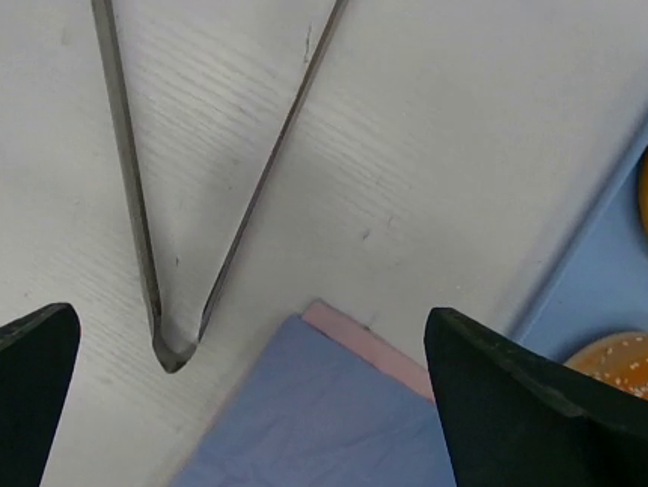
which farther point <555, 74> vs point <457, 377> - Point <555, 74>.
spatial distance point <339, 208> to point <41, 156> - 0.139m.
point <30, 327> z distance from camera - 0.121m.
